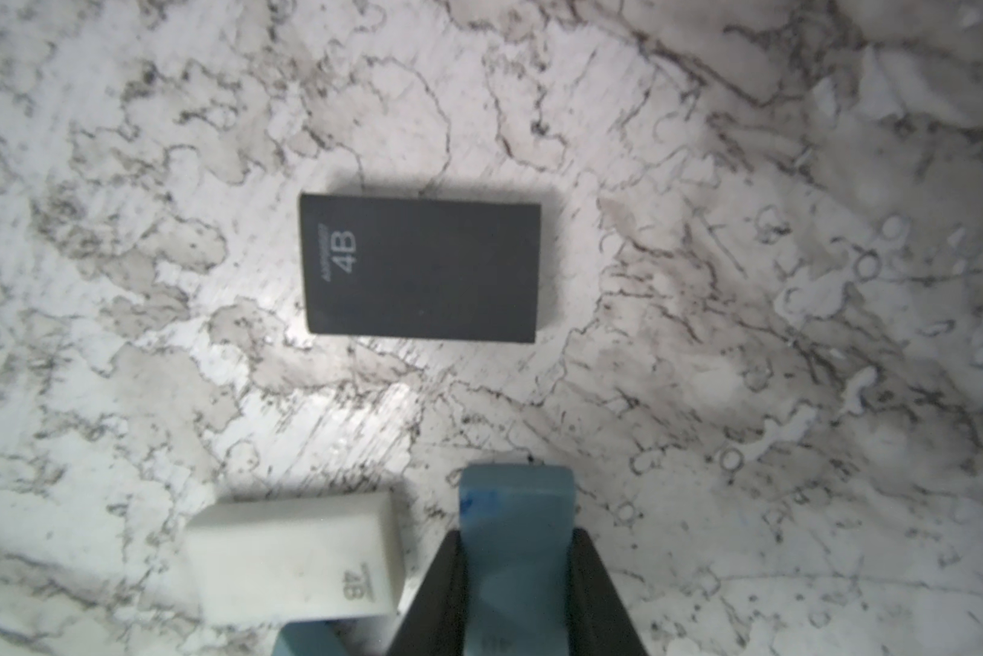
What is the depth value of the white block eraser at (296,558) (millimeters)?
94 millimeters
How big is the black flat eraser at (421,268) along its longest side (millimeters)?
46 millimeters
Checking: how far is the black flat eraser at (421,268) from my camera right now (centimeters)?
8.0 centimeters
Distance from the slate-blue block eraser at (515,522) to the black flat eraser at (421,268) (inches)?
2.1 inches
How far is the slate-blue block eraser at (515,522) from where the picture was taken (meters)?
0.085 meters
